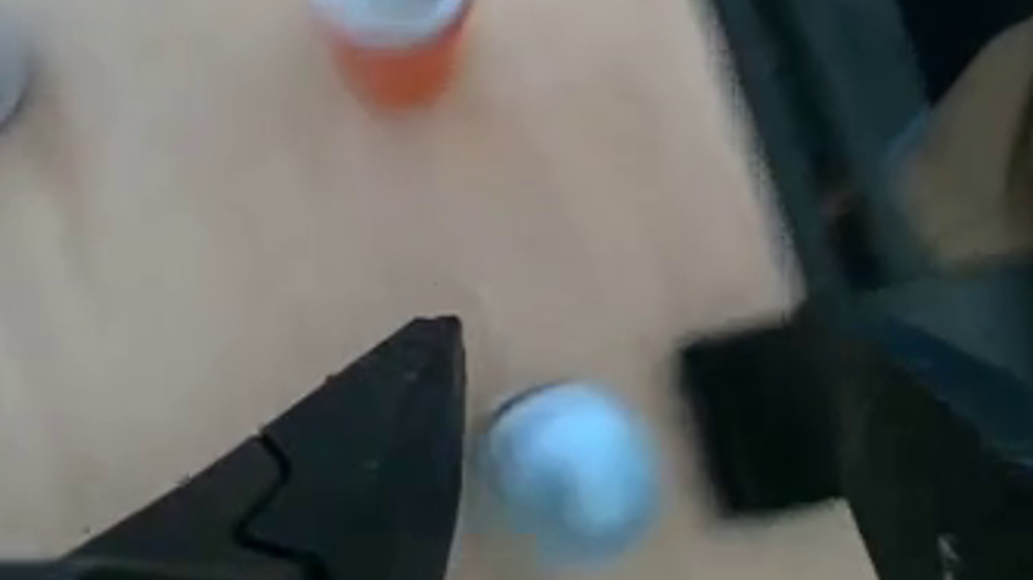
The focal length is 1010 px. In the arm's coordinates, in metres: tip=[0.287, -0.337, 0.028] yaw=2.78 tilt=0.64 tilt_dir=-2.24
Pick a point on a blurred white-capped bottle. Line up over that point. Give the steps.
Blurred white-capped bottle: at (569, 466)
Spot straight below the gripper: (576, 353)
Offset right in the image ~ -0.006 m
Offset up in the image ~ -0.014 m
Image right, in the arm's axes = (cos(yaw), sin(yaw)) = (cos(2.78), sin(2.78)) = (-0.935, 0.354)
Image up, in the arm's axes = (-sin(yaw), cos(yaw)) = (-0.354, -0.935)
Move = offset right * image right + offset up * image up = -0.006 * (-0.935, 0.354) + (-0.014) * (-0.354, -0.935) = (0.011, 0.011) m
Goal = tip + move = (0.287, -0.337) + (0.011, 0.011) = (0.298, -0.326) m
Length of the move = sqrt(0.011**2 + 0.011**2) = 0.016 m
Lined up already (within 0.02 m)? 0.016 < 0.02, so yes
